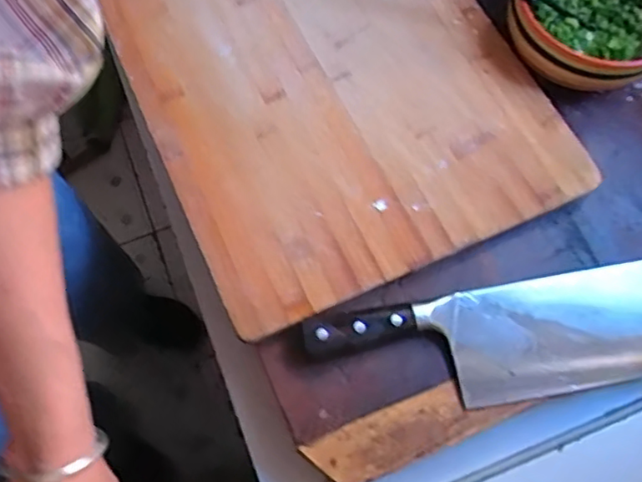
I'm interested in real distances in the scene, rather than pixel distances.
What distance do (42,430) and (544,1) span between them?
0.534 meters

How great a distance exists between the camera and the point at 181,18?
0.570 metres

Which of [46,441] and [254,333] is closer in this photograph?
[46,441]

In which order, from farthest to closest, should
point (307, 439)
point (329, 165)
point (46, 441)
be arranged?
point (329, 165), point (307, 439), point (46, 441)

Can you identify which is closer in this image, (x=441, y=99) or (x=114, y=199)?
(x=441, y=99)

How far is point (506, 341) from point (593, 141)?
224mm

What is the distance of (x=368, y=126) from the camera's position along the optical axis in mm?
548

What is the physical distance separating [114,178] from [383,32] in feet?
2.980

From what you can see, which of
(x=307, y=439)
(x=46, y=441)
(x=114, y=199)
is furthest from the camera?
(x=114, y=199)

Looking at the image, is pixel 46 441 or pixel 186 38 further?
pixel 186 38

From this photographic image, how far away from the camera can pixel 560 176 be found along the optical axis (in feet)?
1.777

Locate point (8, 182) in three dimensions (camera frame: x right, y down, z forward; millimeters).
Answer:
(-159, -30, 291)

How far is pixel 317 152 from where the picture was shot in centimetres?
53.3

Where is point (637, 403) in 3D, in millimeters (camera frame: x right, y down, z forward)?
(250, 128, 509)

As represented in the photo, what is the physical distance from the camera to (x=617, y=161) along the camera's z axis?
0.586 meters

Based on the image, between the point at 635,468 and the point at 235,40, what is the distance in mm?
496

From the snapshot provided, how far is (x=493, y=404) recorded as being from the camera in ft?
1.627

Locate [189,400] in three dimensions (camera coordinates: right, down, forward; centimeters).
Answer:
(-26.0, 31.4, 118.1)

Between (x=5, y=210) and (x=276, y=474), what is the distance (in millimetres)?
332

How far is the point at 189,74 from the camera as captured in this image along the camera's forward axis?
0.551 meters

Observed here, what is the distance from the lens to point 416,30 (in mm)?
595

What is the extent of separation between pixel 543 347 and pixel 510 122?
202mm

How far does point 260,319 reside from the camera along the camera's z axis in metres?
0.488
